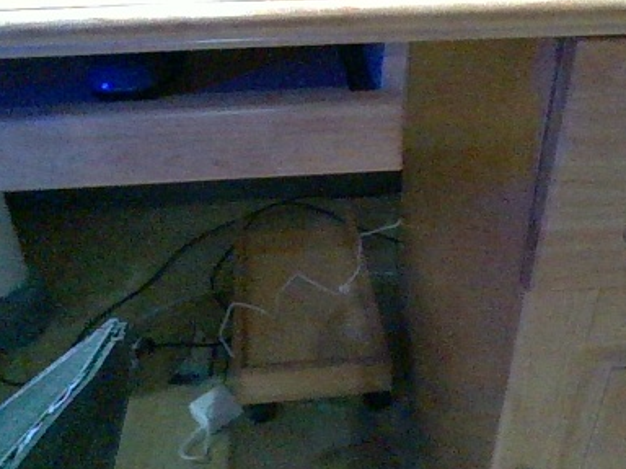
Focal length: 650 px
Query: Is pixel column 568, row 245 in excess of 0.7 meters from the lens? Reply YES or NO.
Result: NO.
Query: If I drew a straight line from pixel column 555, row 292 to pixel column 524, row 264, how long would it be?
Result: Roughly 0.031 meters.
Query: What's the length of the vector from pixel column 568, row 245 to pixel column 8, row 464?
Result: Roughly 0.436 meters.
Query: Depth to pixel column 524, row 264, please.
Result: Roughly 0.480 meters.
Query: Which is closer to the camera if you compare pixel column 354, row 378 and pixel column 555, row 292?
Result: Pixel column 555, row 292.
